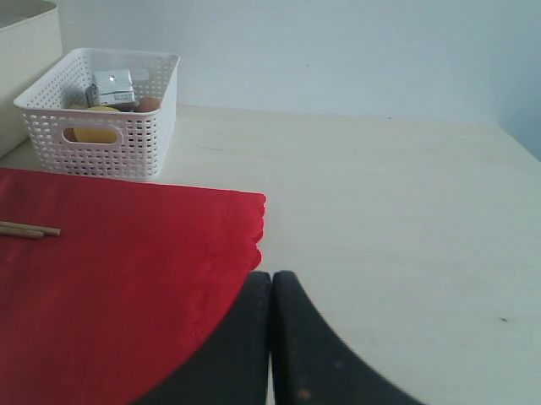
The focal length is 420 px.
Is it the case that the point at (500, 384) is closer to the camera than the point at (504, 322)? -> yep
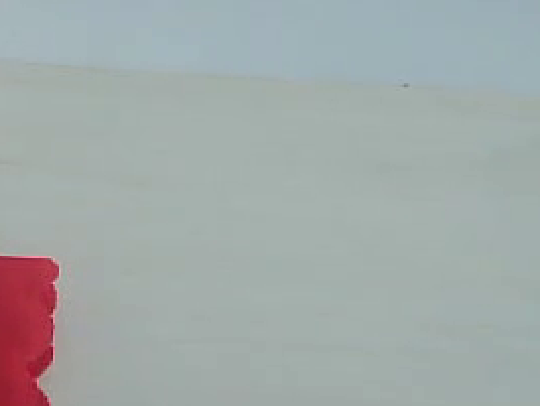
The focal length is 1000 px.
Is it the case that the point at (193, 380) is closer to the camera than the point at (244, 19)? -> yep
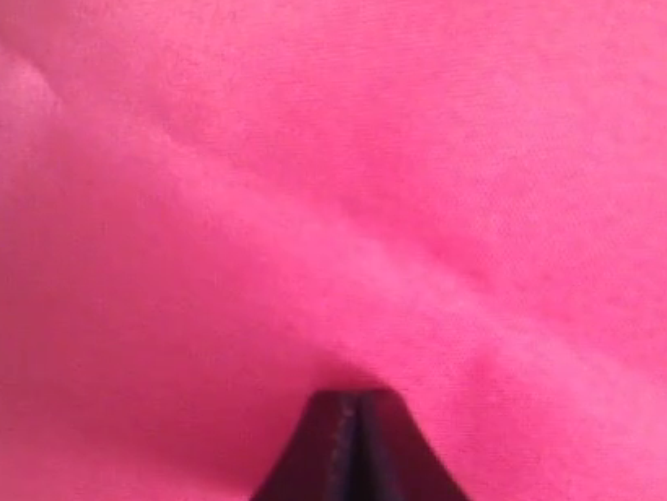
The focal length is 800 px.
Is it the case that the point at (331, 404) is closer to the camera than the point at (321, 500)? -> nope
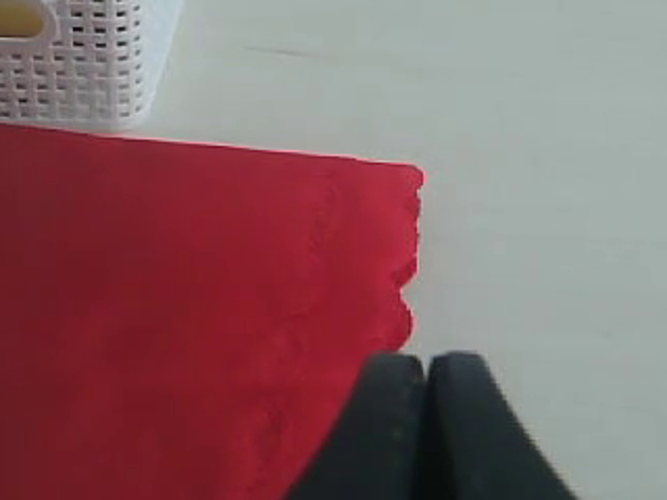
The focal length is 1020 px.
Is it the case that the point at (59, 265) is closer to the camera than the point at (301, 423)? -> nope
